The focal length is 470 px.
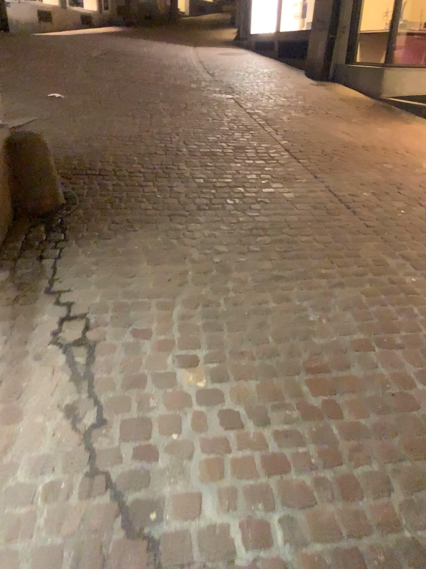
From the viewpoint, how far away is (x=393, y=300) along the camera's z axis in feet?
7.68

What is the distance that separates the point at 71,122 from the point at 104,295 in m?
3.32

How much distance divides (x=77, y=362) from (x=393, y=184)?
3.09 meters

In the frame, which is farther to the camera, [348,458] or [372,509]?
[348,458]

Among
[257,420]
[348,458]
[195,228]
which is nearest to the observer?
[348,458]

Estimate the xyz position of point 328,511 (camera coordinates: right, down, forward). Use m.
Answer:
(0.33, 0.67, 1.35)

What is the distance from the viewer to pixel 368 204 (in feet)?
11.4

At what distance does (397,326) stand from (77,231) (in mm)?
1836

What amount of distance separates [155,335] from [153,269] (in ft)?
1.84

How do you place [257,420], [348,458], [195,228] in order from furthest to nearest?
[195,228] → [257,420] → [348,458]

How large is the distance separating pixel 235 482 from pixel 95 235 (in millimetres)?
1766

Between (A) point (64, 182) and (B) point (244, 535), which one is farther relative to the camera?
(A) point (64, 182)

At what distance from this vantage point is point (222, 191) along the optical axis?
11.5 ft

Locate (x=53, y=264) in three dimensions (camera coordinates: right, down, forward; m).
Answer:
(-0.83, -0.07, 2.44)

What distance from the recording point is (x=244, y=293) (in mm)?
2316

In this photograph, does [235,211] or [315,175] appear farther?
[315,175]

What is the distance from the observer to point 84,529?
1263mm

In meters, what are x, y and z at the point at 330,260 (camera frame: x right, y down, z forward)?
(0.68, -0.10, 2.68)

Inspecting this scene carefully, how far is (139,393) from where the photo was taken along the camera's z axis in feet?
5.60

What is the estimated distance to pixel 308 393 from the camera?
5.74ft

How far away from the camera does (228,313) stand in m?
2.16

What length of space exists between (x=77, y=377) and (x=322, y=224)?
1971 mm

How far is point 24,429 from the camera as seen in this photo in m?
1.53
